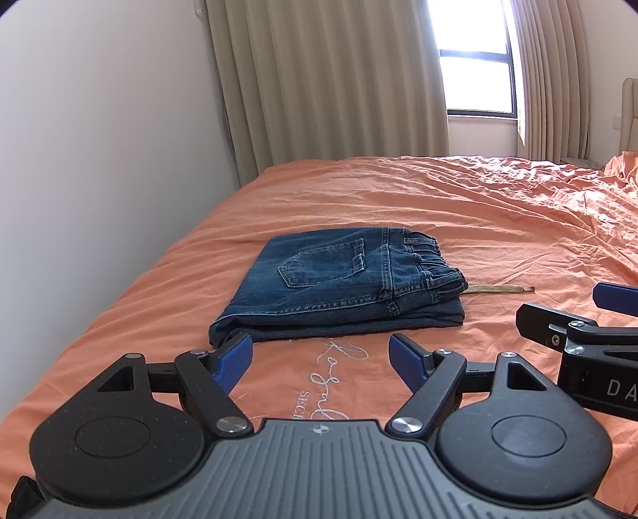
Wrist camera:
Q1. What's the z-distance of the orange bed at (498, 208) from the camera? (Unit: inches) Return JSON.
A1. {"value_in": 24.6}

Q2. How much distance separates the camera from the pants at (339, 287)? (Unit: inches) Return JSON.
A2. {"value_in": 15.5}

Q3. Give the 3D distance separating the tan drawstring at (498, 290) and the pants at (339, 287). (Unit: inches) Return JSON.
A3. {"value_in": 10.1}

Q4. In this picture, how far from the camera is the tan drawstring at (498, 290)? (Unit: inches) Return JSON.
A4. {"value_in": 16.2}

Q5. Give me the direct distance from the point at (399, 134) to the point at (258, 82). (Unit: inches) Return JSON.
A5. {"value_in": 37.1}

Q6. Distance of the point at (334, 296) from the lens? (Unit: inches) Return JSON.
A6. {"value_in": 15.3}

